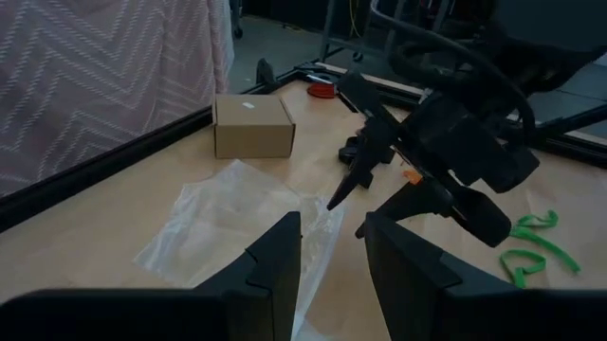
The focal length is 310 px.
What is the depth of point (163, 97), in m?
1.171
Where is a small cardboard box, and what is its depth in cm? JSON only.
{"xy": [253, 121], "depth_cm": 39.8}
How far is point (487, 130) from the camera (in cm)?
19.2
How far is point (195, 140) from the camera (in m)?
0.437
